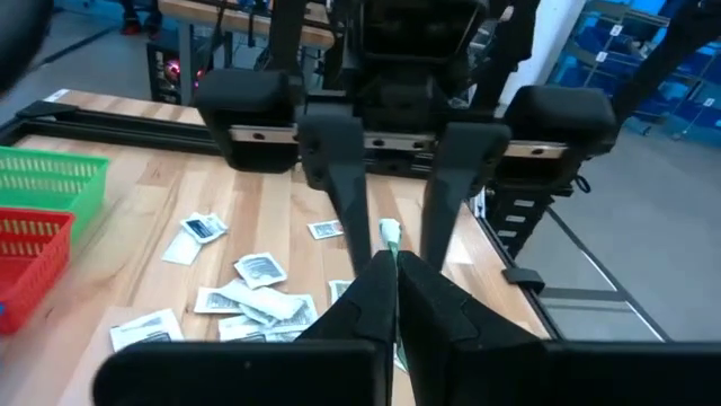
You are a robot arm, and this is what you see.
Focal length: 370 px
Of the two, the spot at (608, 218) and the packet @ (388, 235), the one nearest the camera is the packet @ (388, 235).
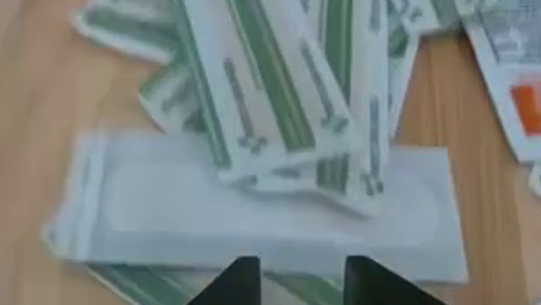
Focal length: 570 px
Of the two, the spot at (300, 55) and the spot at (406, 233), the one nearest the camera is the spot at (406, 233).
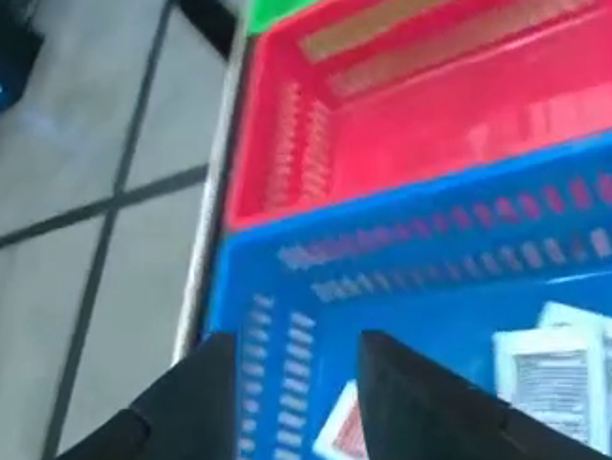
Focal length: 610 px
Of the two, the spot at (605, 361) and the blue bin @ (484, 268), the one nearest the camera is the spot at (605, 361).
